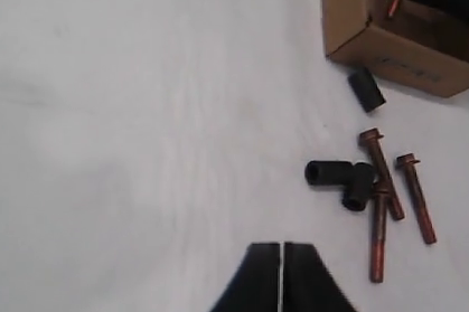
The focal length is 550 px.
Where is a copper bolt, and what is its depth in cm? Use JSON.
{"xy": [405, 163], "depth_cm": 44.7}
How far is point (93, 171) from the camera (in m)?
0.309
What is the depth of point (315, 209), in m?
0.390
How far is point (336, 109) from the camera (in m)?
0.439
